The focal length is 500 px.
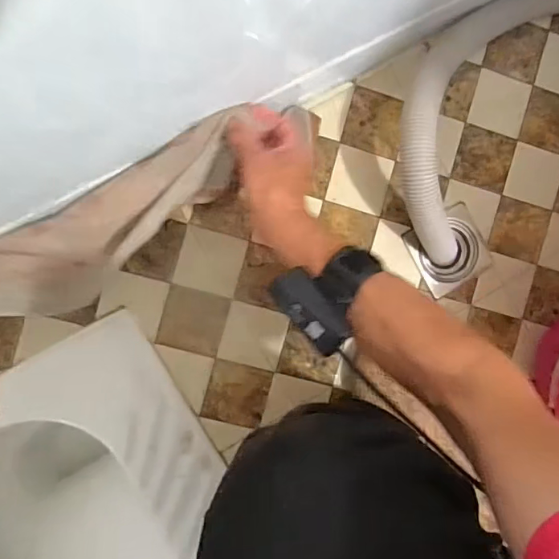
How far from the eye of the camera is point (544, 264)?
0.61 meters

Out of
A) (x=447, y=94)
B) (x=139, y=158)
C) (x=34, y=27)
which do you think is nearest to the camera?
(x=34, y=27)

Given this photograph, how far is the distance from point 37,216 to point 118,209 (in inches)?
2.81

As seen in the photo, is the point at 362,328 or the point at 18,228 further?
the point at 18,228

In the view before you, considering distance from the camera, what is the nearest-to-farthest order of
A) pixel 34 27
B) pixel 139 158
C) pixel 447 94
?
pixel 34 27
pixel 139 158
pixel 447 94

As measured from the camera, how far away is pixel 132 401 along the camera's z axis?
0.61m

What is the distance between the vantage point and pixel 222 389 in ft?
1.99

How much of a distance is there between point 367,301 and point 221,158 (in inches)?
8.76

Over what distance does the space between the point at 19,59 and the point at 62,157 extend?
0.18 m

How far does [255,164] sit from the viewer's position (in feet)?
1.52

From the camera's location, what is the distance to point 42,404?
60.7 cm

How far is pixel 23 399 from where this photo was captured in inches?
23.89

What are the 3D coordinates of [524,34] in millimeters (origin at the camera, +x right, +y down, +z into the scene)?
(306, -304, 593)

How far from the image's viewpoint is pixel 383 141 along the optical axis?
1.945ft

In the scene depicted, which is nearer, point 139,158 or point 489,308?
point 139,158

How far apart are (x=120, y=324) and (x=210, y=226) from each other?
15.4cm

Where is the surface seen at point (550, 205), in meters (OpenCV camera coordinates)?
(0.347, -0.094, 0.603)

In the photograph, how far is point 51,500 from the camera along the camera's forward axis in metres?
0.74

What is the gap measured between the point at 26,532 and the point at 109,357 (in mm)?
306

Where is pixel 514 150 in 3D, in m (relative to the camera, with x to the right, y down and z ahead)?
(0.295, -0.161, 0.597)

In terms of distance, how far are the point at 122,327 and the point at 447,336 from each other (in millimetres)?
392

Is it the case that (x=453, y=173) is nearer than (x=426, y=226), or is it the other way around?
(x=426, y=226)

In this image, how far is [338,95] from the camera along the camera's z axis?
59.6 centimetres
